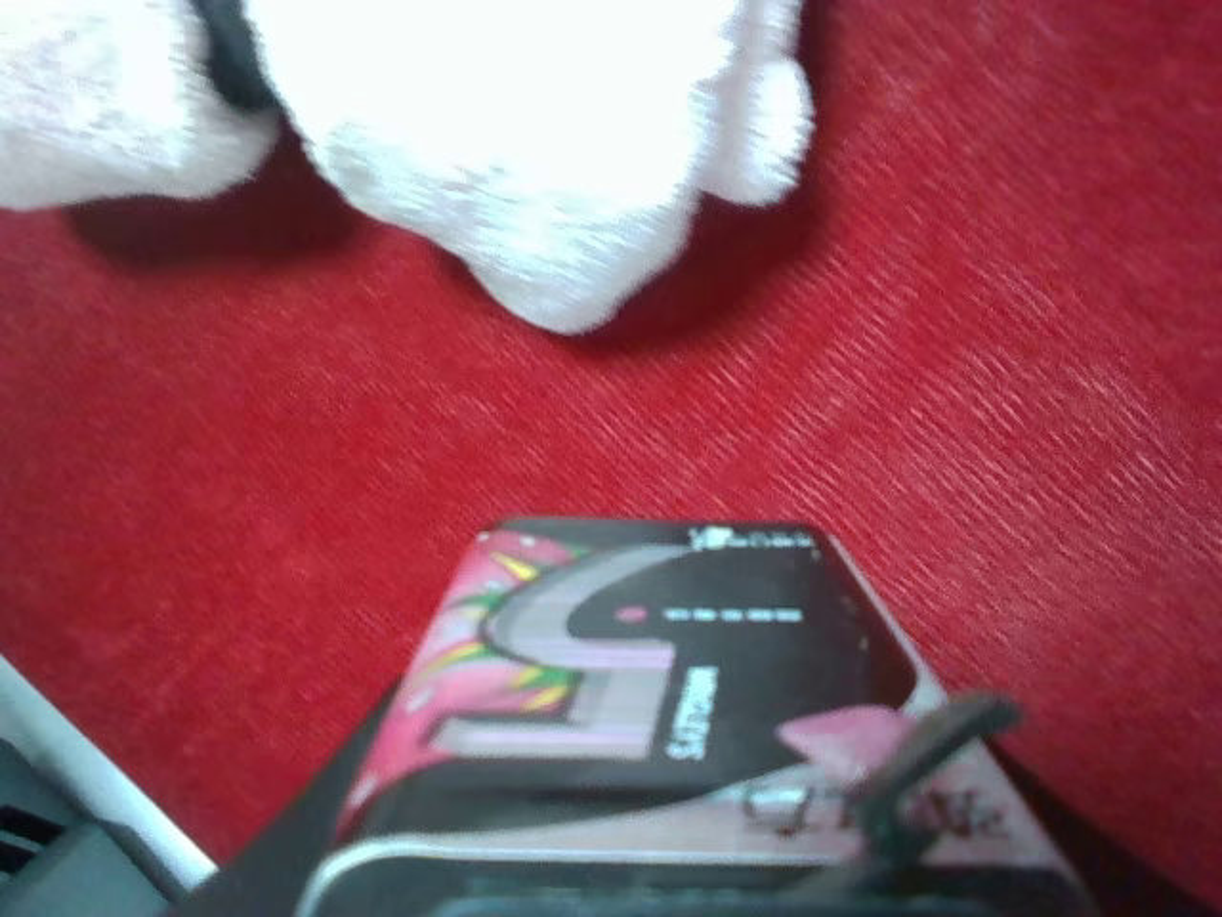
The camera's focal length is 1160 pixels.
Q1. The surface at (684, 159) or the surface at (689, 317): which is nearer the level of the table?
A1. surface at (689, 317)

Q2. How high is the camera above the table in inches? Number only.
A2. 10.6

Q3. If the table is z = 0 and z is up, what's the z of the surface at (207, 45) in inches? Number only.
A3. 2.4

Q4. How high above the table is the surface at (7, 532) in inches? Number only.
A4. 0.0

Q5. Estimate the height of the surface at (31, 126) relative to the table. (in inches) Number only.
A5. 2.4

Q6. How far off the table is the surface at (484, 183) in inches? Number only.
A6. 2.6

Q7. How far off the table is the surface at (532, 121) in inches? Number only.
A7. 2.8

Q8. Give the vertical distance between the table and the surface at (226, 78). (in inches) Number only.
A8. 2.1

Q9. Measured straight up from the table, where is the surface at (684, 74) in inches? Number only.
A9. 2.8

